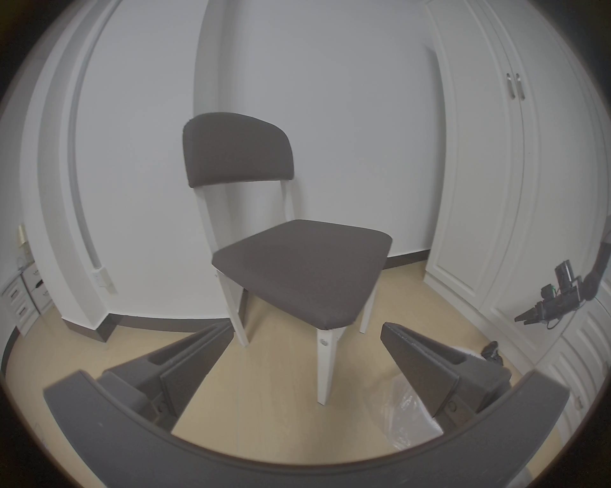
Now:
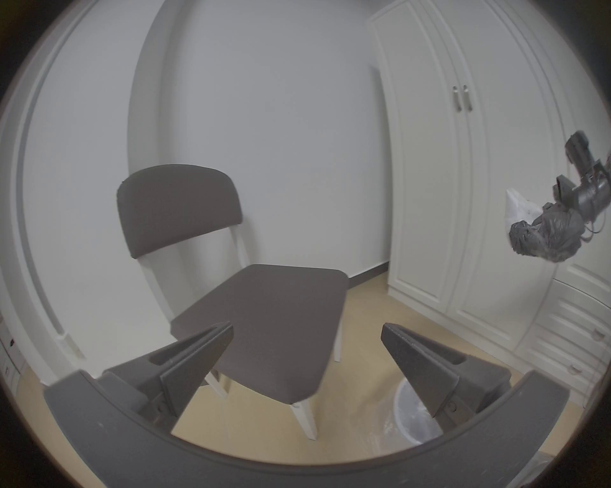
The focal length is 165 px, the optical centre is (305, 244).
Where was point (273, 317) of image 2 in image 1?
[316, 256]
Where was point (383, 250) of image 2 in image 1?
[427, 237]
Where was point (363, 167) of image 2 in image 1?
[417, 145]
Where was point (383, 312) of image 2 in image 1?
[415, 297]
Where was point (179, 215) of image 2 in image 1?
[238, 157]
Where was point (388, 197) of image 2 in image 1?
[439, 181]
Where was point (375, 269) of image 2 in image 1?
[414, 255]
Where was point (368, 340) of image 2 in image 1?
[396, 319]
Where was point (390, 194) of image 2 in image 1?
[441, 179]
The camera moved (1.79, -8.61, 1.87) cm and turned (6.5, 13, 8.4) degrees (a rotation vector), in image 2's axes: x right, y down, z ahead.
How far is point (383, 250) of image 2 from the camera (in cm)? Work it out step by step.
Same point in image 1: (427, 237)
Lens distortion: too large to triangulate
Estimated depth ≈ 119.9 cm
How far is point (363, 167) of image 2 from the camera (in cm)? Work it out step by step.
Same point in image 1: (417, 145)
Lens distortion: too large to triangulate
Estimated depth ≈ 92.3 cm
